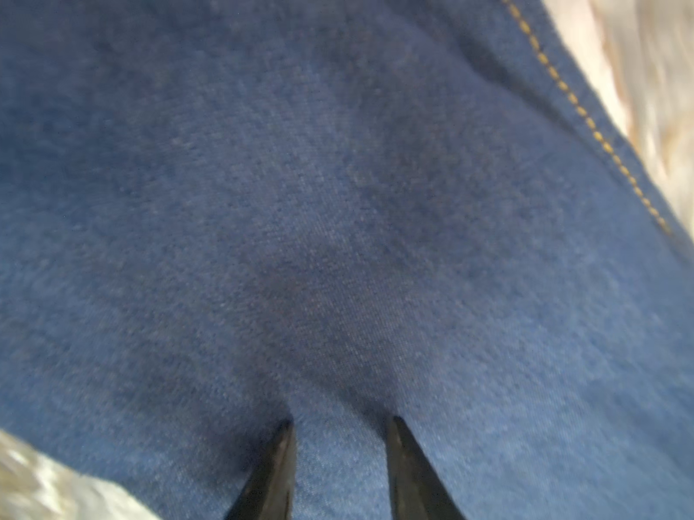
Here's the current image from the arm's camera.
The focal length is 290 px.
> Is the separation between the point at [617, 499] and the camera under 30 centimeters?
Yep.
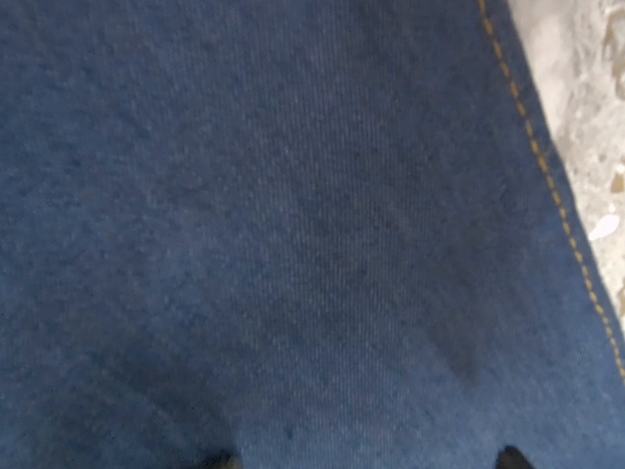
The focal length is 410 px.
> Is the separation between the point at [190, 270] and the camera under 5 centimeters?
Nope.
